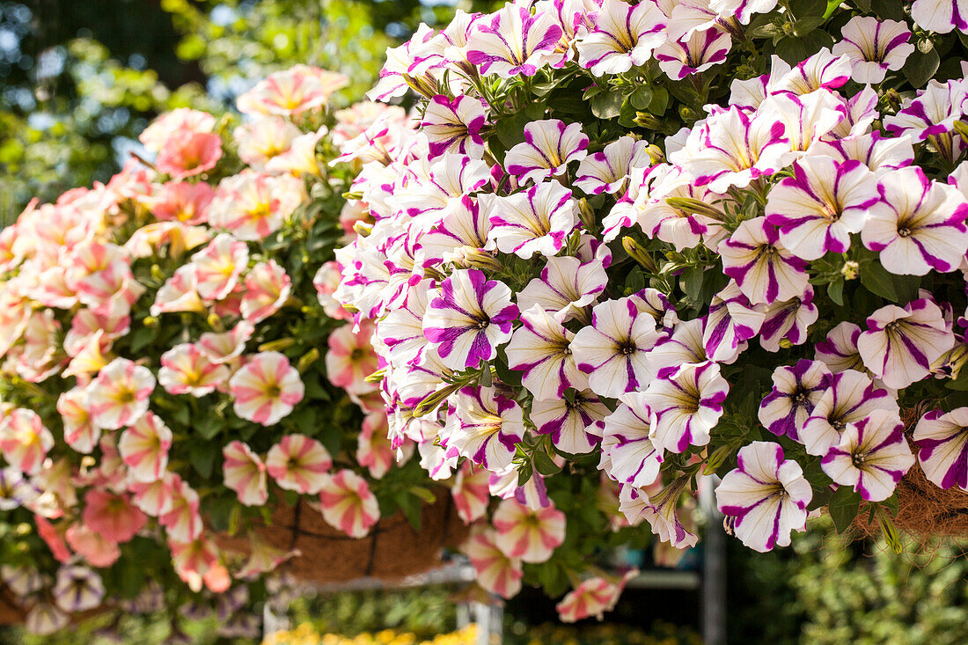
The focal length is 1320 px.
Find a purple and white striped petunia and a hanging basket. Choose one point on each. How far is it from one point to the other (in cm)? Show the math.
Purple and white striped petunia: at (822, 205), depth ~ 78.7 cm
Hanging basket: at (361, 552), depth ~ 128.7 cm
Offset in the image plane ~ 43.5 cm
Depth offset = 128.7 - 78.7 = 50.0 cm
Straight-line distance = sqrt(offset in the image plane**2 + depth offset**2) = sqrt(43.5**2 + 50.0**2) = 66.3 cm
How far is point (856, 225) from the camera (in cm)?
77.3
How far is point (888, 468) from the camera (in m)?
0.815
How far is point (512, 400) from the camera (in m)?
0.907
